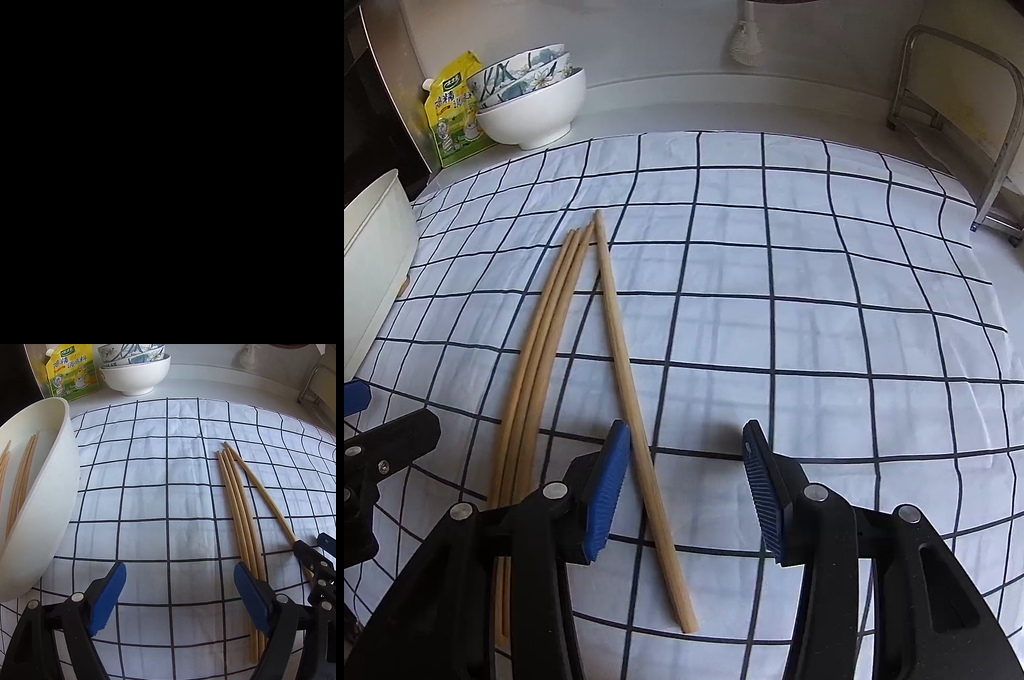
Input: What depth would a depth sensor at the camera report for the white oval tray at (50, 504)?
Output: Somewhere near 0.110 metres.
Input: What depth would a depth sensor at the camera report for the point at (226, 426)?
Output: Somewhere near 0.218 metres.
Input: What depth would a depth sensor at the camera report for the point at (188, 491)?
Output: Somewhere near 0.173 metres.
